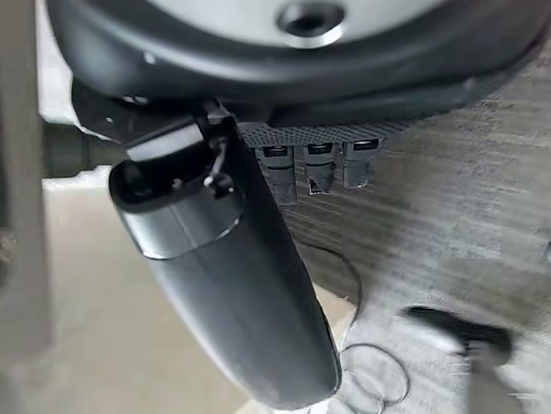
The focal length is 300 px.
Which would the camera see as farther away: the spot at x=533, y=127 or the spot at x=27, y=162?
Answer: the spot at x=533, y=127
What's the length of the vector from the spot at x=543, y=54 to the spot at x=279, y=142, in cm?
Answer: 61.9 cm
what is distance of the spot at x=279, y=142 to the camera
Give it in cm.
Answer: 7.9 cm
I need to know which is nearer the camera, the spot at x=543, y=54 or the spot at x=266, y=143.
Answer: the spot at x=266, y=143
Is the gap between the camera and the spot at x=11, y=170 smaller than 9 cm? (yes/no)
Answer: no
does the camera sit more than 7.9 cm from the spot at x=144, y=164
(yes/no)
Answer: no
